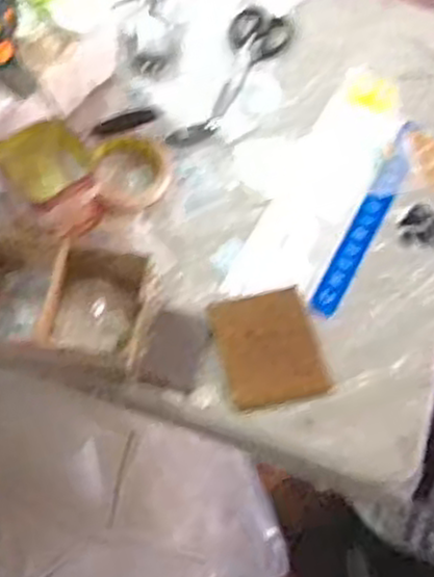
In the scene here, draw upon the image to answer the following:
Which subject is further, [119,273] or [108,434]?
[108,434]

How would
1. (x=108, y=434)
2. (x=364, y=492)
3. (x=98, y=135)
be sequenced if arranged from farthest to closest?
1. (x=108, y=434)
2. (x=98, y=135)
3. (x=364, y=492)

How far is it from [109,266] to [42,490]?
454mm

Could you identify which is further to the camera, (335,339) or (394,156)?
(394,156)

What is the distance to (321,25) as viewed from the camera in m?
0.965

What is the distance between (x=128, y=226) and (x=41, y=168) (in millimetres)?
110

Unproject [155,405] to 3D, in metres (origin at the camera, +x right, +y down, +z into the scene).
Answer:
(-0.060, 0.113, 0.755)

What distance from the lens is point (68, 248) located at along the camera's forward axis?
0.737 m

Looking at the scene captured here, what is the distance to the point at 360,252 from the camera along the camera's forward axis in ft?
2.743

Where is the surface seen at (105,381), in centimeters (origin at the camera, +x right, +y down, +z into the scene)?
(-10.7, 8.9, 74.9)

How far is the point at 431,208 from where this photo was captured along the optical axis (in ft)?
2.818

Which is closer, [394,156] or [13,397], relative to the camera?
[394,156]

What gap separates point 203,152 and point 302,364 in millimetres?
283

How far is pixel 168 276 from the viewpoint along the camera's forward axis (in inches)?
32.15

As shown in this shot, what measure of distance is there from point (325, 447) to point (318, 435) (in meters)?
0.013

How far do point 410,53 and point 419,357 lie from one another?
37.4cm

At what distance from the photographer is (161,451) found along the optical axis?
1.119m

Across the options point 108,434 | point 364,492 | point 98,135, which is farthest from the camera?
point 108,434

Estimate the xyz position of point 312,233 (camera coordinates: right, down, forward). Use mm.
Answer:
(101, -59, 838)

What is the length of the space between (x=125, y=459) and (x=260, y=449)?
385 mm

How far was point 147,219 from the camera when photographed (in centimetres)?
83.1

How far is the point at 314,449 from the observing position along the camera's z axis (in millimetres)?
758

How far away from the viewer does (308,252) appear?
0.830 m
